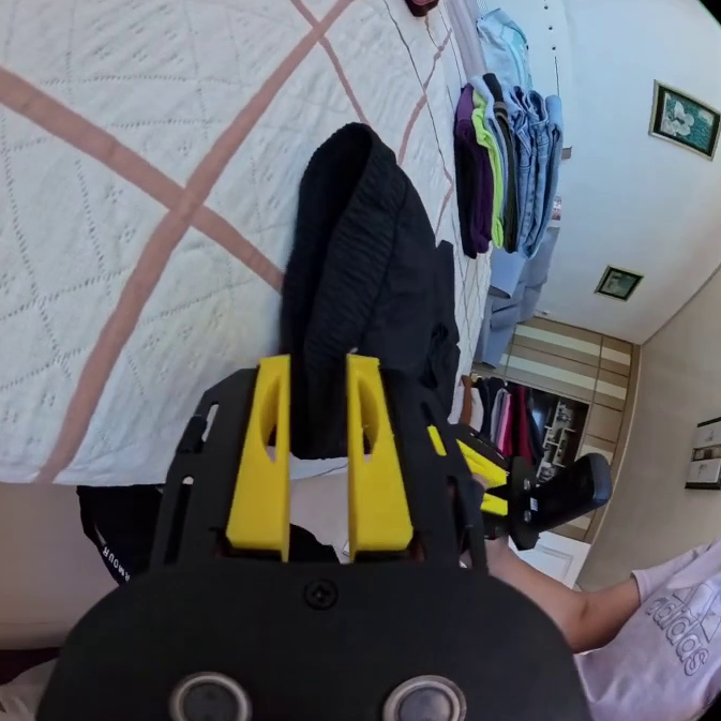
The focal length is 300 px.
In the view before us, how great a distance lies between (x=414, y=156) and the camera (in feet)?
1.091

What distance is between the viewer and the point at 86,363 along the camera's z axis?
8.1 cm

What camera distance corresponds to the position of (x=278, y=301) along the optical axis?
17.1cm

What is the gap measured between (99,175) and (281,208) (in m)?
0.105

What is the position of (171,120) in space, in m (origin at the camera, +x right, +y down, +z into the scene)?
(-0.073, -0.102, 0.083)

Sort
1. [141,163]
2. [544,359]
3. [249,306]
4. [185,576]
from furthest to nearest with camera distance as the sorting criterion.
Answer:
[544,359], [249,306], [141,163], [185,576]

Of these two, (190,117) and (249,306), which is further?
(249,306)

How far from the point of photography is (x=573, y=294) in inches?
133.50

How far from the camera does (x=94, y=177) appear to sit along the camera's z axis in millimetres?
65

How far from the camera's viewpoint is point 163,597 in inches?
1.47

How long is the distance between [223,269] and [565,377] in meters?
4.594

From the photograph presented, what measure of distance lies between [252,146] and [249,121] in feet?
0.046

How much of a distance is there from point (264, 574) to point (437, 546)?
39mm

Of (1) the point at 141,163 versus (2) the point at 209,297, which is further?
(2) the point at 209,297

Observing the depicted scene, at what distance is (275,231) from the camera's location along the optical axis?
6.25 inches

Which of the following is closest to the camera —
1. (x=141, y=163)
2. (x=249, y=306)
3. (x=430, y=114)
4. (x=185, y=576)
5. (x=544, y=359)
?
(x=185, y=576)

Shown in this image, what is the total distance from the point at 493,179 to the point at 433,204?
0.799ft

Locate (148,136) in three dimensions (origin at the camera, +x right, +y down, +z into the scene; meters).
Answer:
(-0.079, -0.090, 0.078)

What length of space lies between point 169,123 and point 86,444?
0.461 ft

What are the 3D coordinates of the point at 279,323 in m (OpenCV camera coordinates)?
(-0.049, -0.023, 0.176)

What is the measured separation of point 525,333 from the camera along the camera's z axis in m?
4.089

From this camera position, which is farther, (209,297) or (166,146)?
(209,297)

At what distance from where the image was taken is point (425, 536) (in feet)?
0.209
